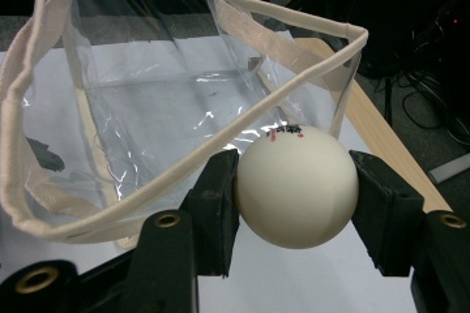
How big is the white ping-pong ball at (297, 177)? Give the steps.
Actual span ~ 3.8 cm
Edge pixels: (297, 125), (297, 248)
Span in pixels = 248 - 125 = 123 px
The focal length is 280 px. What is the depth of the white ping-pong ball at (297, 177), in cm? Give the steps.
Distance = focal length * actual span / span in pixels = 280 * 3.8 / 123 = 8.7 cm
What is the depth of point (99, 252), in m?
0.26
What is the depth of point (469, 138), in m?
1.53
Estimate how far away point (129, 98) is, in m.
0.35
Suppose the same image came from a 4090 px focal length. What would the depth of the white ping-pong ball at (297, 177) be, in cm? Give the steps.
Distance = focal length * actual span / span in pixels = 4090 * 3.8 / 123 = 126.4 cm
